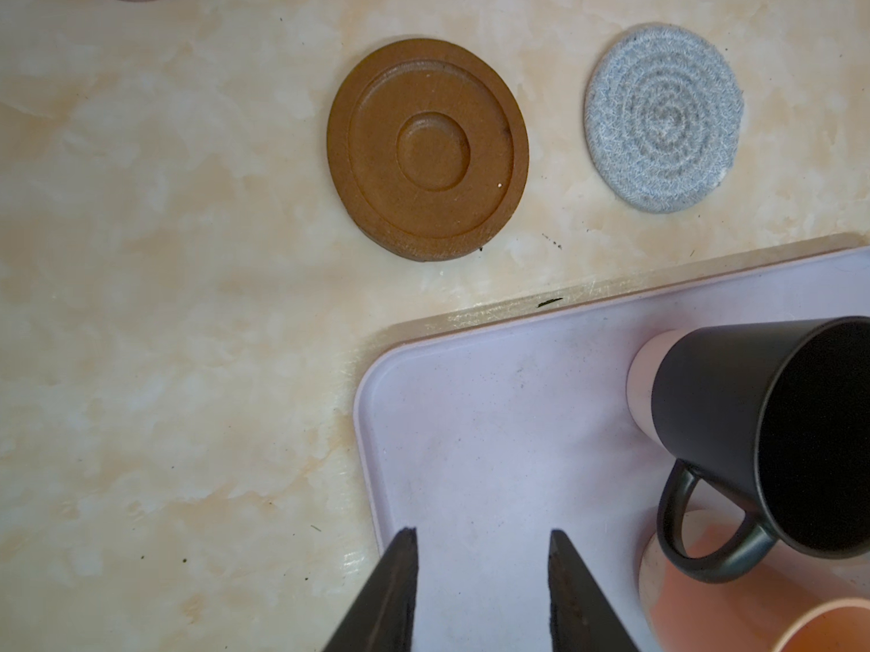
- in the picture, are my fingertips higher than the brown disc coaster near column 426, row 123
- No.
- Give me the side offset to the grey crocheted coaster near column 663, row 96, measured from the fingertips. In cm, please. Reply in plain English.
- From here, 11.5 cm right.
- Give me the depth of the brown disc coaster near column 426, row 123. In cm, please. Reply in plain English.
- Maybe 21.2 cm.
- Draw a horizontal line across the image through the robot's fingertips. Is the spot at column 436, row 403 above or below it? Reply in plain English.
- In the image, the spot at column 436, row 403 is above the robot's fingertips.
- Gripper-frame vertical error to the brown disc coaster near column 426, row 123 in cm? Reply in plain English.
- I'd say 8.7 cm up.
